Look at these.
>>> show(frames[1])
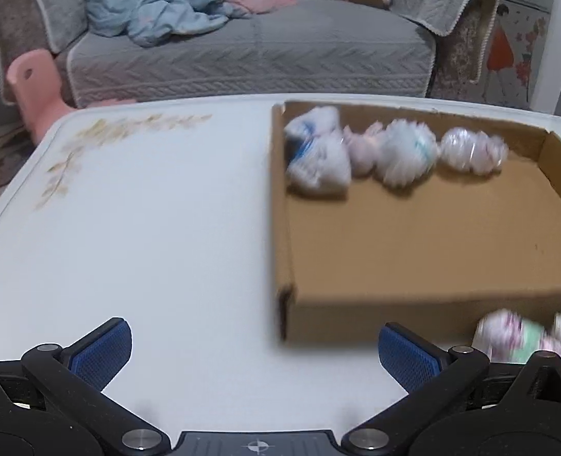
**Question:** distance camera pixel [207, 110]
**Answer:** 46.2cm

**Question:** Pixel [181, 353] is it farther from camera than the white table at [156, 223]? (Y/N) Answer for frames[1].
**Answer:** N

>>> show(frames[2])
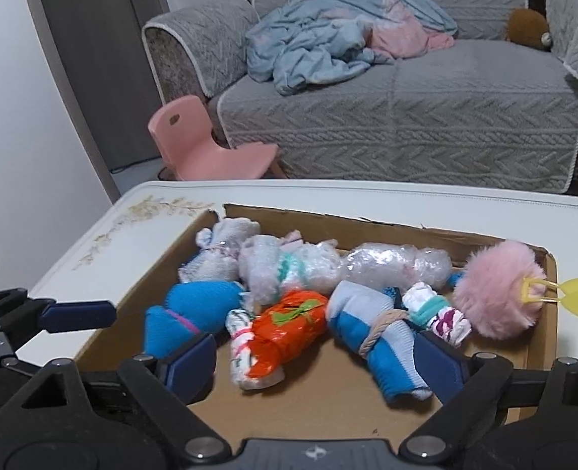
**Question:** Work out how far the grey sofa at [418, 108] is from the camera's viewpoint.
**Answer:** 97.0cm

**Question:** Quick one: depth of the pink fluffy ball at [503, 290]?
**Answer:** 20.8cm

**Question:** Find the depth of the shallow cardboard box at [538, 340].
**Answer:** 19.3cm

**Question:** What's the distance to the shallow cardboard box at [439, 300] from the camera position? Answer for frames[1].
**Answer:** 20.0cm

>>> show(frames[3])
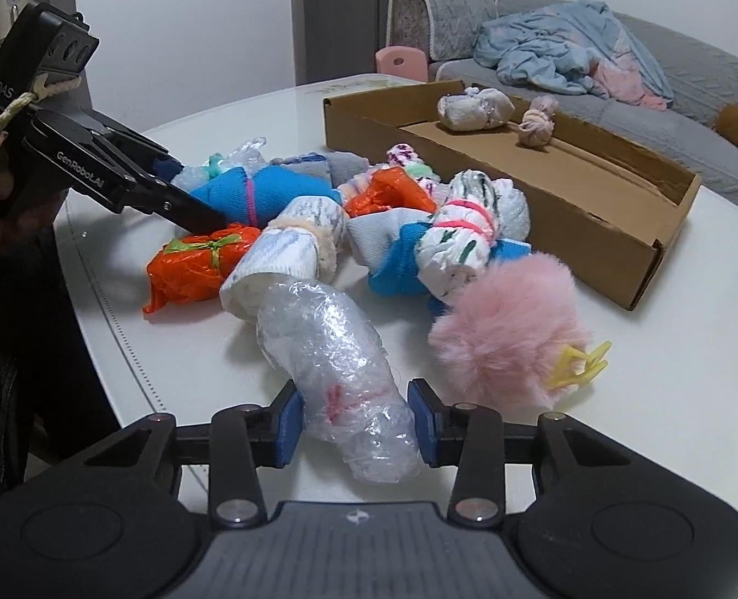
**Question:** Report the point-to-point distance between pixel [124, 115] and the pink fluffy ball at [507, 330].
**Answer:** 143.8cm

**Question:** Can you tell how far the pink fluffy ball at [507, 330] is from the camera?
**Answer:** 13.3cm

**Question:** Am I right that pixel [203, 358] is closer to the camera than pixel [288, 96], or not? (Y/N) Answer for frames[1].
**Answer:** Y

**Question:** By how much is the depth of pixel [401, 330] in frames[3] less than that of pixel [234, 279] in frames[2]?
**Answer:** 12.9cm

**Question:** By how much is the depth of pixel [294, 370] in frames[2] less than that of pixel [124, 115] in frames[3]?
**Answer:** 82.1cm

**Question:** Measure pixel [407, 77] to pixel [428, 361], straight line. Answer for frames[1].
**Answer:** 122.8cm

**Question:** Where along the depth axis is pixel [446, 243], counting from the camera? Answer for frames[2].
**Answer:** 27.5cm

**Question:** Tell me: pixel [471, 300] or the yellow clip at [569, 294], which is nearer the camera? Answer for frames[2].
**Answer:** the yellow clip at [569, 294]

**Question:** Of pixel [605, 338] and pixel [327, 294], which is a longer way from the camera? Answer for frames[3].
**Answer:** pixel [605, 338]

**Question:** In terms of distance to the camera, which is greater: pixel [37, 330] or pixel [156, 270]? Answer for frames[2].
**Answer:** pixel [156, 270]

